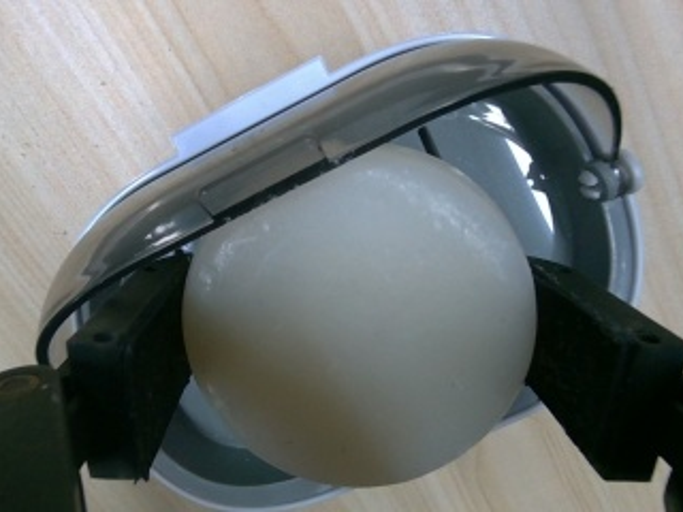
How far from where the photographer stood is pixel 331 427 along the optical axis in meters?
0.081

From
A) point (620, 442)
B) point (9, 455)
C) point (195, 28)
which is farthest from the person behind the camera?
point (195, 28)

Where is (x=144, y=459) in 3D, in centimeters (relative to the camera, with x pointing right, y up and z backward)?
(-3.1, -3.2, -7.0)

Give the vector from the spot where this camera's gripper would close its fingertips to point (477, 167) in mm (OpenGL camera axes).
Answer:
(34, 32, -12)

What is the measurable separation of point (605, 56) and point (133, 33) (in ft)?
0.434

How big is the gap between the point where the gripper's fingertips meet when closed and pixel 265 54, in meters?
0.070

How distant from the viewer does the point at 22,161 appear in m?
0.130

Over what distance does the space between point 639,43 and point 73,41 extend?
0.158 m

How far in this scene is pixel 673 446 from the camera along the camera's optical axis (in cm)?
7.1

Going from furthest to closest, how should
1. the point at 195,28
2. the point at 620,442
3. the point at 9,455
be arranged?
the point at 195,28
the point at 620,442
the point at 9,455

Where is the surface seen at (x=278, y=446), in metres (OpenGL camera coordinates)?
(-0.011, -0.035, -0.083)

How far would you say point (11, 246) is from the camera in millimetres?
137

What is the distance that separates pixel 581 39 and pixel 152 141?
0.125 m

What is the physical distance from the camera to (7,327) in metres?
0.144

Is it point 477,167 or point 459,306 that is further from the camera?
point 477,167

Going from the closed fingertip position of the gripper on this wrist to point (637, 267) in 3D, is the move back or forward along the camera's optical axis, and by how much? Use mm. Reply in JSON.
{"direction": "forward", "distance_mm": 31}

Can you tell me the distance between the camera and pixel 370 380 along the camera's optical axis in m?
0.079

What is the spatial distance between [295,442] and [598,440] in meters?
0.050

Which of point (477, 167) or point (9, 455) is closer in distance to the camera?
point (9, 455)

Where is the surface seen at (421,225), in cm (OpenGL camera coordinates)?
(1.3, 0.5, -7.5)

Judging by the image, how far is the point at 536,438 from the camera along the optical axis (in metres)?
0.174

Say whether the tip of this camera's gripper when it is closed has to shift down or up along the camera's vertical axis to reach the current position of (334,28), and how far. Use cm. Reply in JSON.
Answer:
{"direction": "up", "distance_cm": 7.1}

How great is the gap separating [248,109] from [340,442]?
0.301 feet

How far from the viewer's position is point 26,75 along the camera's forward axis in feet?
0.405

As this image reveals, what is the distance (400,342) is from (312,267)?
1.9cm

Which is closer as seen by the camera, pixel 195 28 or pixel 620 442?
pixel 620 442

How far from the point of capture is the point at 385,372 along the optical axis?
0.079m
